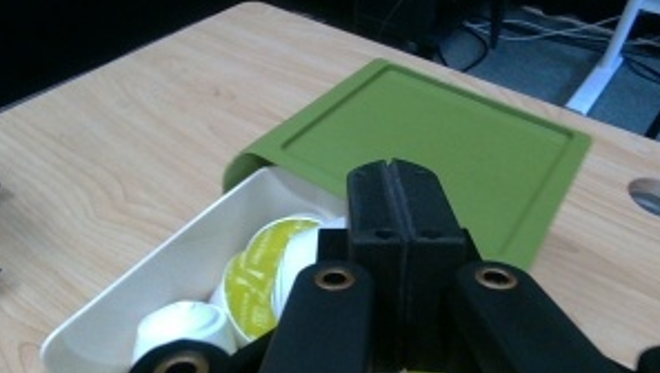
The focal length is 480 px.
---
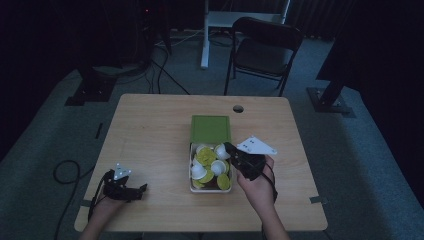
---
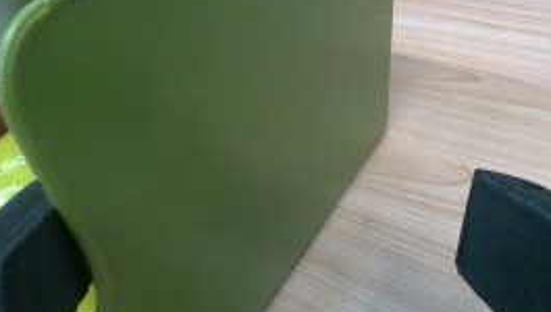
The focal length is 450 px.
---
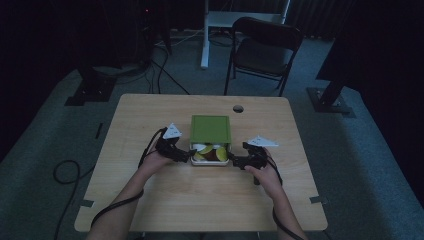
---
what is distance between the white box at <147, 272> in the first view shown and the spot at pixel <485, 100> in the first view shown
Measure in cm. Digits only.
20.1

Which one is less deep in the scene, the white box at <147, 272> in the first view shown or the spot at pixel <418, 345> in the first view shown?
spot at pixel <418, 345> in the first view shown

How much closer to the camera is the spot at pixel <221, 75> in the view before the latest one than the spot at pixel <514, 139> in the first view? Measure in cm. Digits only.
15.7

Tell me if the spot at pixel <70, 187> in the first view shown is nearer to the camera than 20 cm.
No.

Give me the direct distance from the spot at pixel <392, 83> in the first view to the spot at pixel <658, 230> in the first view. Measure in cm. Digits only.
25.7

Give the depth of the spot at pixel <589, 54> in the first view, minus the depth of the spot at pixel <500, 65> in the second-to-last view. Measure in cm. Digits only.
160.4

